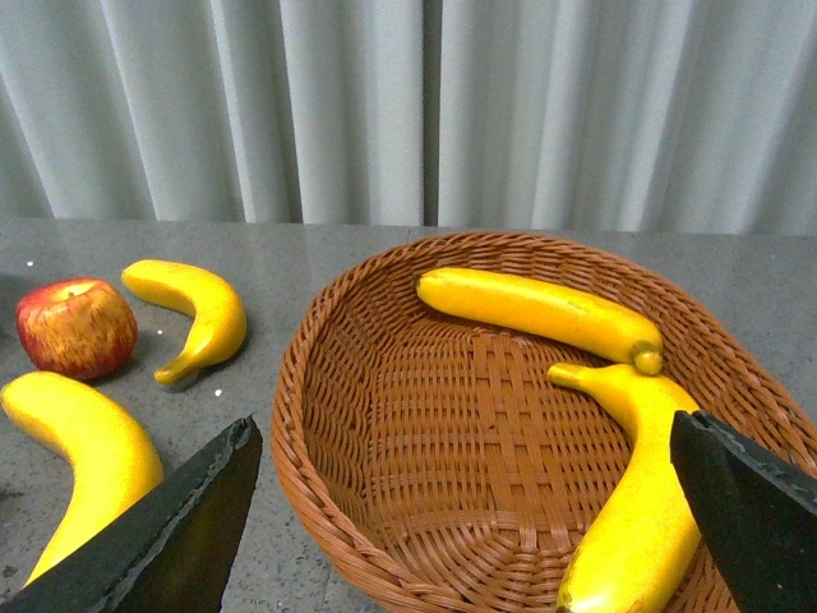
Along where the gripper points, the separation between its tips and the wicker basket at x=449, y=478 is 11.7 cm.
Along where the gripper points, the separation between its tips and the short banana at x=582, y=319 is 21.9 cm.
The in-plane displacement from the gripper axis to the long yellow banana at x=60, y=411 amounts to 20.6 cm left and 12.2 cm down.
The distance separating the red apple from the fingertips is 33.2 cm.
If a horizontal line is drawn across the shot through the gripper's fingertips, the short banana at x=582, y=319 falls above it.
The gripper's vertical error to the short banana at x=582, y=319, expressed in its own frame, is 10.6 cm down.
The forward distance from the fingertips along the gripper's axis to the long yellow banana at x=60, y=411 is 14.2 cm.
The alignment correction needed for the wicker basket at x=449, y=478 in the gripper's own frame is 1.4 cm right and 14.5 cm down.
